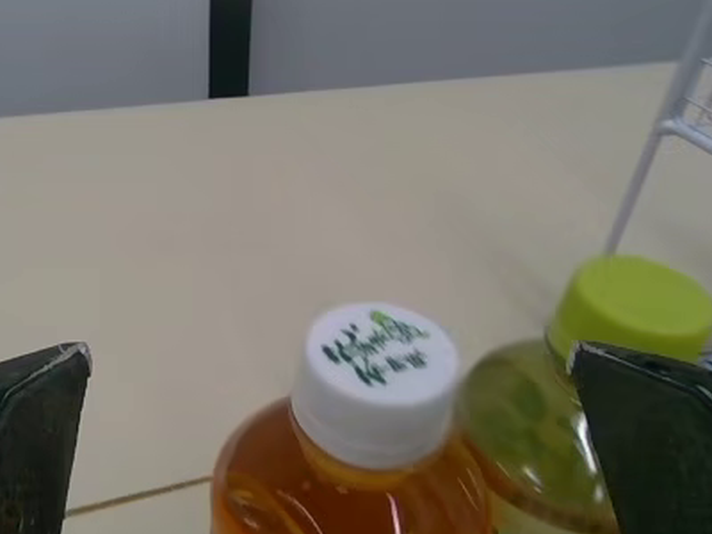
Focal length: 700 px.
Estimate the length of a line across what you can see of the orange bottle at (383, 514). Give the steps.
True size ~ 5.7 cm
Edge pixels: (212, 513), (486, 516)
Apparent size = sqrt((486 - 212)**2 + (516 - 513)**2) = 274 px
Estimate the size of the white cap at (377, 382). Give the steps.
True size ~ 3.1 cm
Edge pixels: (355, 466), (398, 308)
Apparent size = sqrt((398 - 355)**2 + (466 - 308)**2) = 164 px
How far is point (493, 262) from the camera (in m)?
0.423
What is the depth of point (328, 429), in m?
0.125
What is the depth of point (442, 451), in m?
0.147
